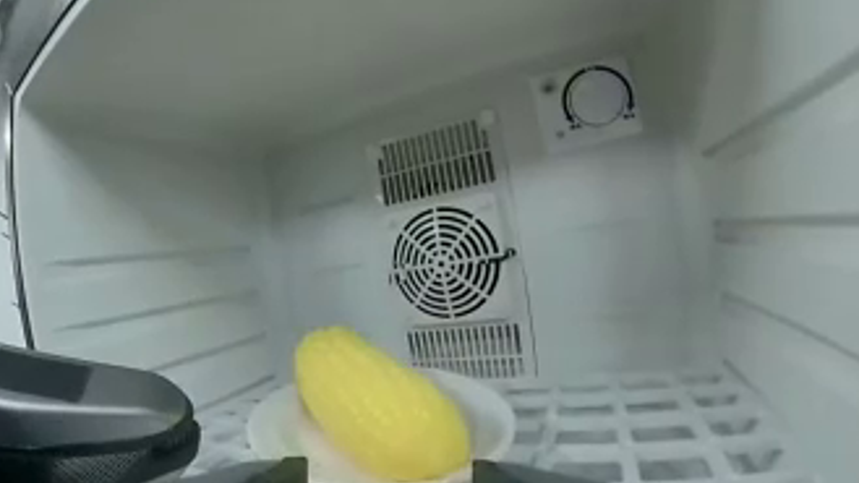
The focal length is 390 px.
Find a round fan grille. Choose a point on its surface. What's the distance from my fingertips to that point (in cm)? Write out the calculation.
Where the fingertips would meet: pixel (363, 450), depth ≈ 10.7 cm
Round fan grille: pixel (445, 257), depth ≈ 28.6 cm
Forward = object depth − fingertip depth = 28.6 − 10.7 = 17.9 cm
Right of the fingertips ≈ 4.9 cm
Down from the fingertips ≈ -5.9 cm
Straight-line distance = √(forward² + right² + down²) = √(17.9² + 4.9² + (-5.9)²) = 19.5 cm
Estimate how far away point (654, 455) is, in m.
0.13
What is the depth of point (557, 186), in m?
0.25
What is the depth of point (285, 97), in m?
0.27
